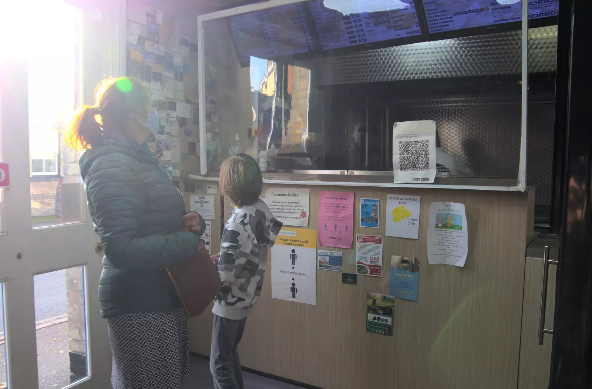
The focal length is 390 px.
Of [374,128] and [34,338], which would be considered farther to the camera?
[374,128]

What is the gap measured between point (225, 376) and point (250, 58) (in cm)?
182

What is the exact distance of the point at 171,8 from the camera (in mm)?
2297

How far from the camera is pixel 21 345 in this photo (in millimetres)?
1604

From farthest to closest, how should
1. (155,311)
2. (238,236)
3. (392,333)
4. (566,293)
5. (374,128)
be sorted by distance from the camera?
(374,128) → (392,333) → (238,236) → (155,311) → (566,293)

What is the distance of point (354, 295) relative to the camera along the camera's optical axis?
1.92 meters

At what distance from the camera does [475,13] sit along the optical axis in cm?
196

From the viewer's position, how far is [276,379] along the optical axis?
2119 mm

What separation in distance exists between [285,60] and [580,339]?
7.08 feet

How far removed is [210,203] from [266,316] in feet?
2.41

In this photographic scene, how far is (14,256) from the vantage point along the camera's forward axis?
1.59 meters

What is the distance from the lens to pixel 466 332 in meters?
1.66

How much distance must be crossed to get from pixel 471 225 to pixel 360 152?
74cm

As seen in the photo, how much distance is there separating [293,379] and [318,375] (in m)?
0.16

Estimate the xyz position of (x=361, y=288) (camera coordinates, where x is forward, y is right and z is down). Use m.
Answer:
(1.90, 0.32, 0.46)

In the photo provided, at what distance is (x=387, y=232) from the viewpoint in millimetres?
1822

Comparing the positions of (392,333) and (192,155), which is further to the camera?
(192,155)

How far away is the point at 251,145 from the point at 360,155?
68 centimetres

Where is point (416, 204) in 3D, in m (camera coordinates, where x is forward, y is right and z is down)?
(1.74, 0.54, 0.04)

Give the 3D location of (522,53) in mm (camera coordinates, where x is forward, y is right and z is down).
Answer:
(1523, 882, -548)

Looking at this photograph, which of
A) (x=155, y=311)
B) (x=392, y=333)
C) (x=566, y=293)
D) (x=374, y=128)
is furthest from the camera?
(x=374, y=128)

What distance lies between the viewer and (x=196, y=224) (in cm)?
129

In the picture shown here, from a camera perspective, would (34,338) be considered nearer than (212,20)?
Yes
